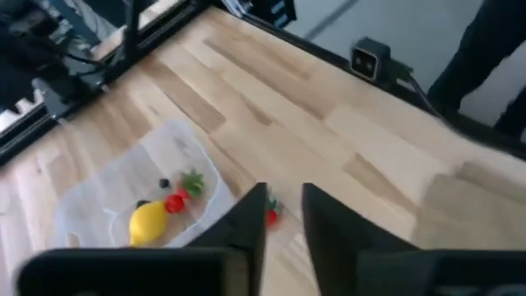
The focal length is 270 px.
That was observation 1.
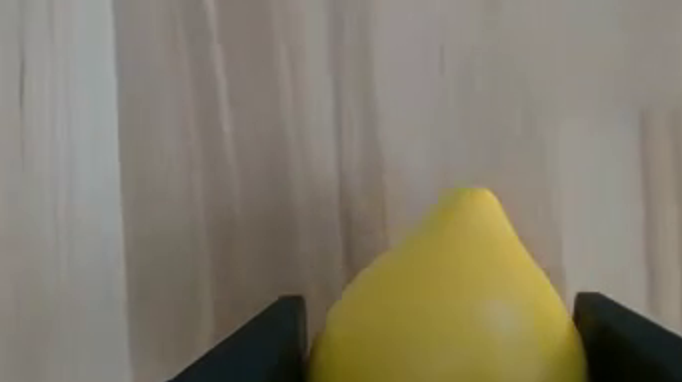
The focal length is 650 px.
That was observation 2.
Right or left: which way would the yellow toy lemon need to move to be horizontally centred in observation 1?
right
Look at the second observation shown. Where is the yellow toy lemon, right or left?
right
